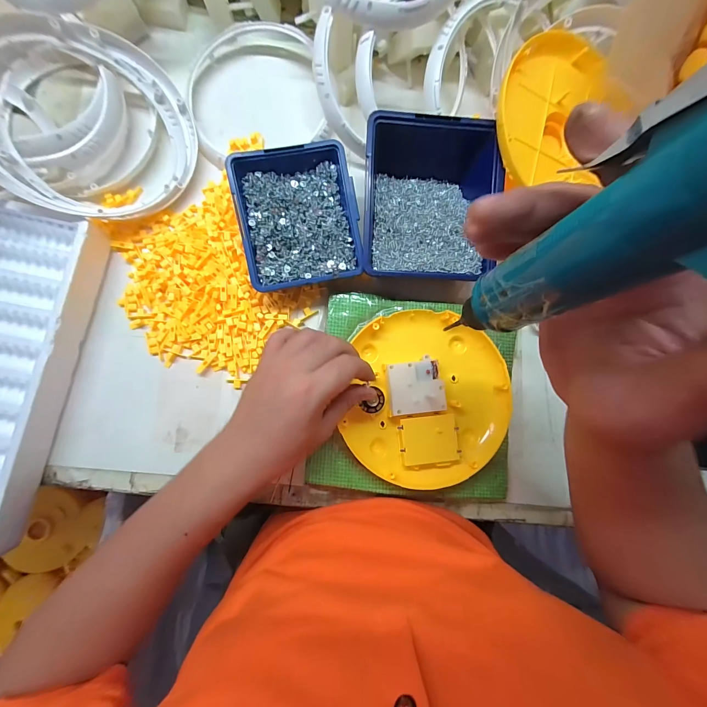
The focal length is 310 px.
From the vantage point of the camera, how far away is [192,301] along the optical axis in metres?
0.343

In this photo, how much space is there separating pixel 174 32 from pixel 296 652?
25.24 inches

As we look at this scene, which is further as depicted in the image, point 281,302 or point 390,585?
point 281,302

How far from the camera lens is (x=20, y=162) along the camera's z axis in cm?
30.9

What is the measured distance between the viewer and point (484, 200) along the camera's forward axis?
0.444 feet

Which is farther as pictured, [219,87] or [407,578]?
[219,87]

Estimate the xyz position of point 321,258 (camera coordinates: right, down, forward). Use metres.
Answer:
(-0.035, -0.103, 0.333)

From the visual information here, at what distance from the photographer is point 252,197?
0.322 meters

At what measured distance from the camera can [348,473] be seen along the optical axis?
1.094 feet

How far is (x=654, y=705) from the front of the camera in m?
0.172

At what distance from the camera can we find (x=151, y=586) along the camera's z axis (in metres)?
0.233

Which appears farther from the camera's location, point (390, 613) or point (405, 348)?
point (405, 348)

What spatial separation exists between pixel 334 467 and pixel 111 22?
0.546 meters

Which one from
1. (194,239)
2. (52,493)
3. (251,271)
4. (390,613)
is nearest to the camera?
(390,613)

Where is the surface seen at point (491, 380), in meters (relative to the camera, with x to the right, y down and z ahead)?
(0.152, 0.029, 0.337)

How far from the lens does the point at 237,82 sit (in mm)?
387

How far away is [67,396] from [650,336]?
1.572 feet

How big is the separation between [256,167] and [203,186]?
0.274 ft

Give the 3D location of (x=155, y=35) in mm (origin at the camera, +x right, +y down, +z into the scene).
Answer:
(-243, -390, 376)

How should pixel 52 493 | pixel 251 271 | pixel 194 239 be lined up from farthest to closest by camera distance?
1. pixel 52 493
2. pixel 194 239
3. pixel 251 271

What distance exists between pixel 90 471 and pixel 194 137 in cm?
39.0

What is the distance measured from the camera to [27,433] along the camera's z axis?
29.3 cm

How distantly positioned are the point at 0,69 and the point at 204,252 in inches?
9.50
